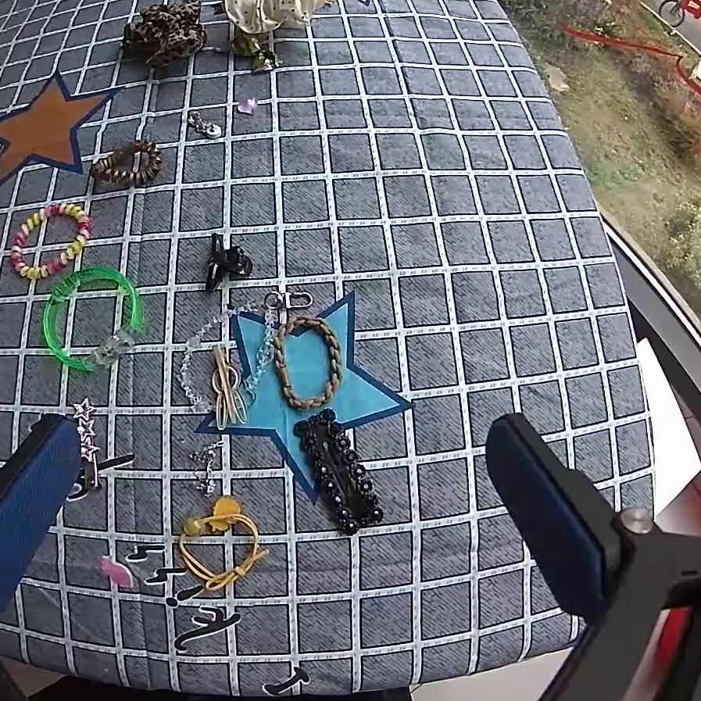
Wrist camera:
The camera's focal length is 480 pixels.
<question>Is the black beaded clip at x=348, y=491 too wide to fit between gripper fingers opened all the way to 13 millimeters?</question>
<answer>Yep.</answer>
<question>What 3D move in camera directions (left/right, up/down, forward/back) takes the blue star at x=361, y=399 to the position of the black beaded clip at x=348, y=491? Report lengths in mm. Positive means right and down and forward.</question>
<answer>[-11, 53, -29]</answer>
